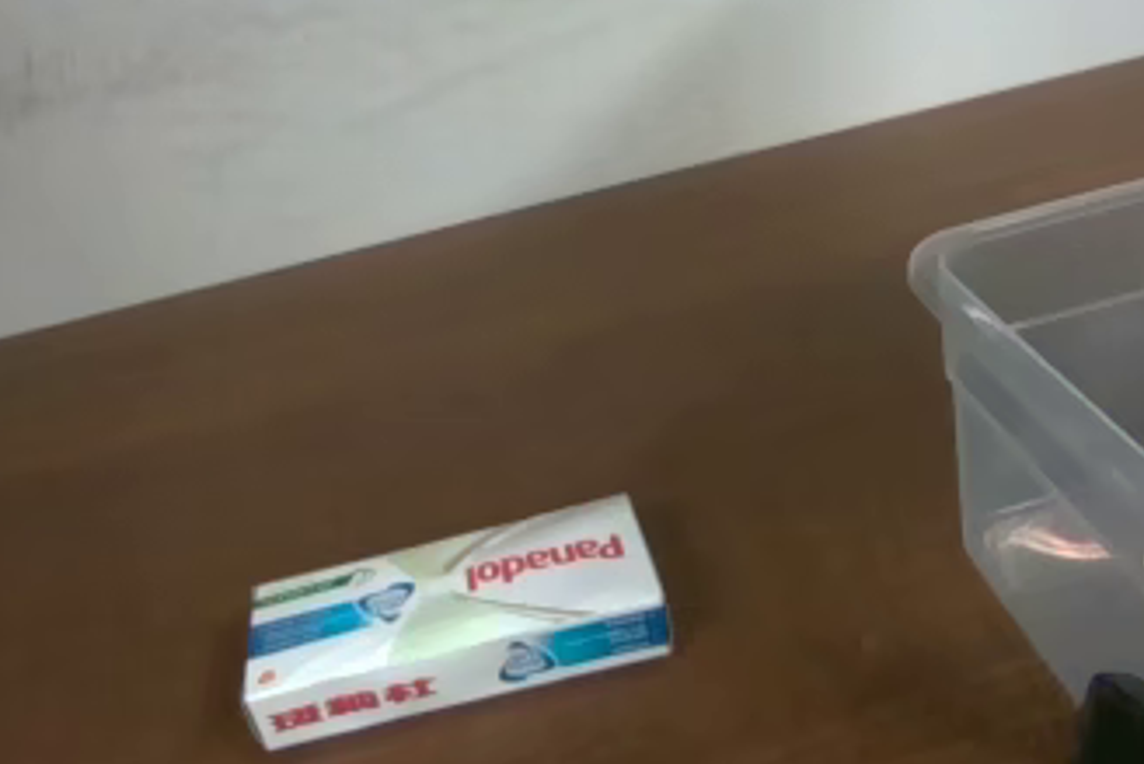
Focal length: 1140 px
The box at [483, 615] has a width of 5 cm.
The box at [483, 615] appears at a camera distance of 33 cm.
